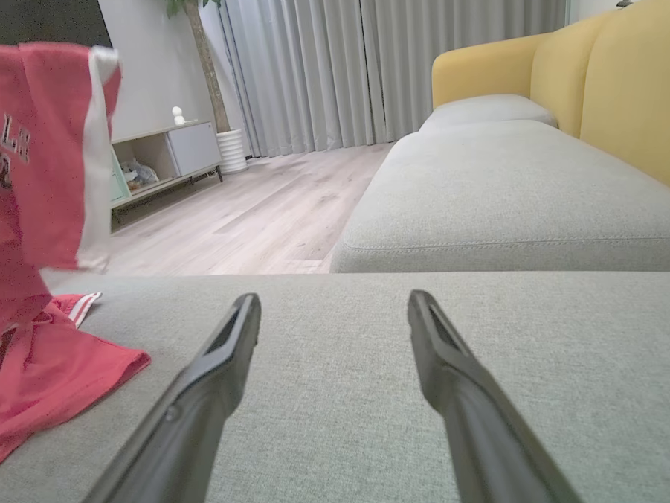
**depth check: the spot at 378,330 vs the spot at 355,123, which is farther
Reply in plain English.**
The spot at 355,123 is the more distant one.

**Are the camera and the spot at 436,120 separated by more than 70 cm?**
yes

**From this vantage point, how far off is the spot at 134,130? Round it. Reply in plain English.**
Looks like 264 cm.

**How far is the spot at 311,252 from where the picture was taken? Round it. Reply in plain English.**
143 cm from the camera.

**Please compare the spot at 413,68 and the spot at 583,75 and say which is nearer to the camera. Reply in plain English.**
That would be the spot at 583,75.

